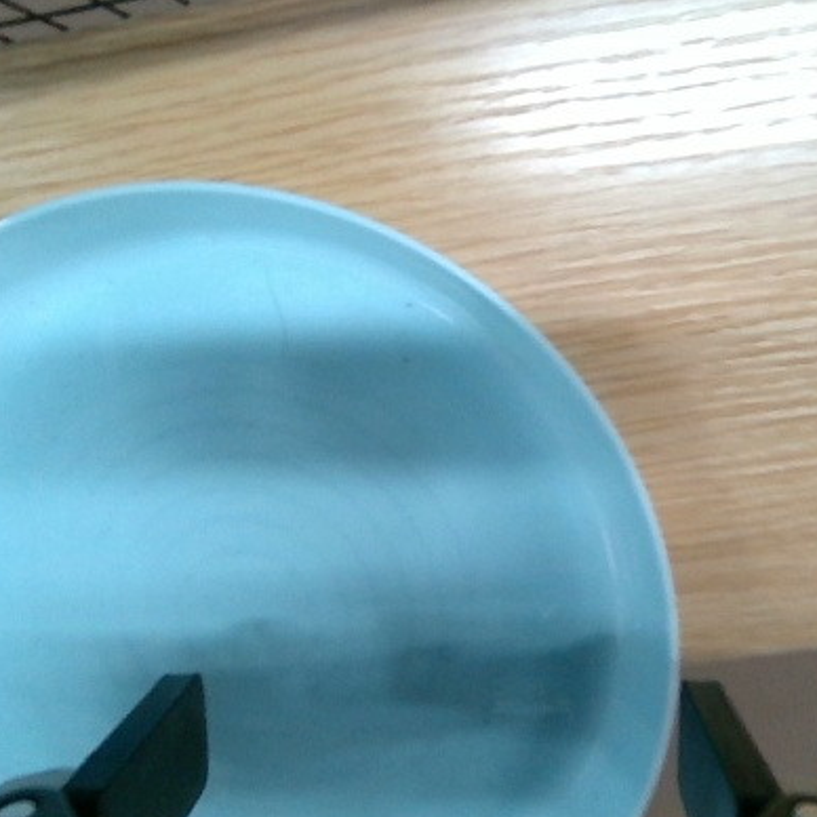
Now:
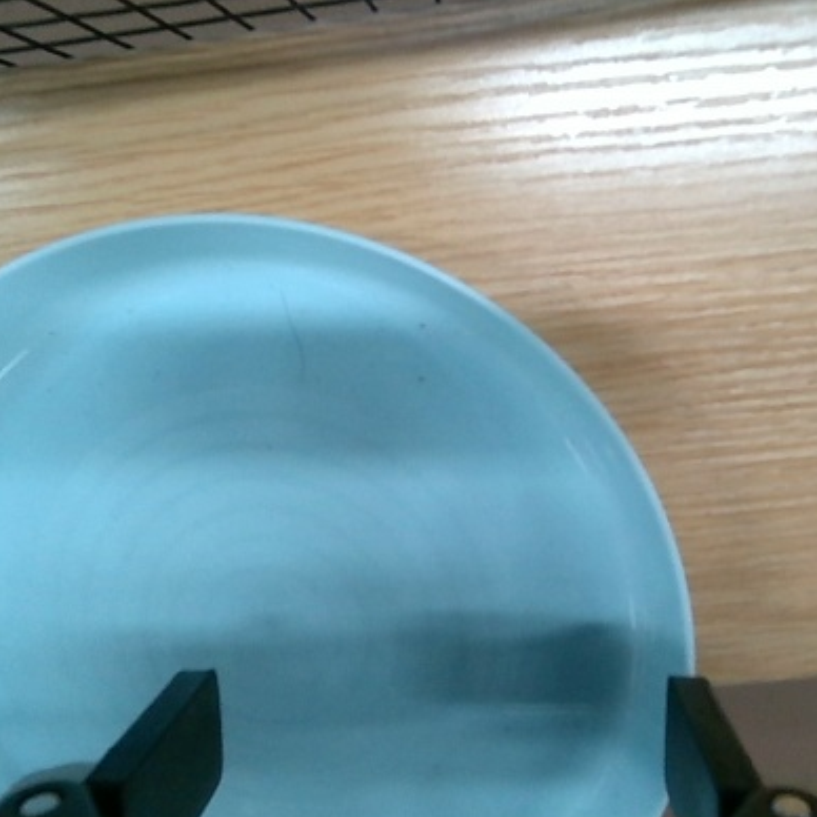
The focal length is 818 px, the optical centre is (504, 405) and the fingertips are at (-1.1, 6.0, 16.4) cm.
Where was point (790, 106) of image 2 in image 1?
[810, 41]
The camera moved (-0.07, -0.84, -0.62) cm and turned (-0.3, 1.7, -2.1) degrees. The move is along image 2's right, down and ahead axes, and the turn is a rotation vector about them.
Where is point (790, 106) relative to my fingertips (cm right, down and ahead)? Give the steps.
In image 1: (810, 41)
Lens distortion: small
Corrected for the turn = (810, 41) rotated by (0.3, -1.7, 2.1) degrees = (796, 51)
Parallax in y = 51 − 106 = -55 px
Pixels from centre = 51 − 405 = -354 px
Depth = (focal length × move down − pixels from centre × move ahead) / parallax = (818 × (-0.84) − (-354) × (-0.62)) / (-55) = (-687.12 − 219.48) / (-55) = -906.6 / (-55) = 16.5 cm
Right of the camera = (x − centre x) × depth / focal length = (790 − 504) × 16.5 / 818 = 5.8 cm
Down from the camera = (y − centre y) × depth / focal length = (106 − 405) × 16.5 / 818 = -6.0 cm
From the fingertips = (right, down, depth) − fingertips = (5.8, -6.0, 16.5) − (-1.1, 6.0, 16.4) = (6.9, -12.0, 0.1) cm
Between the fingers? no
